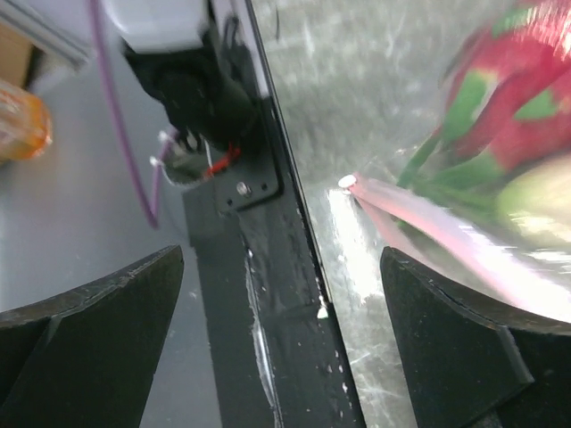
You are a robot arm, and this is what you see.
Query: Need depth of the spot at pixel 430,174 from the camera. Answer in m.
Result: 0.282
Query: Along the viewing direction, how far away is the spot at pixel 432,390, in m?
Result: 0.094
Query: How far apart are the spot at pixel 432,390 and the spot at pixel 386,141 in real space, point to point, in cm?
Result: 24.4
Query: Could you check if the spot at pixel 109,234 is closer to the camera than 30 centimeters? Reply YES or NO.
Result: NO.
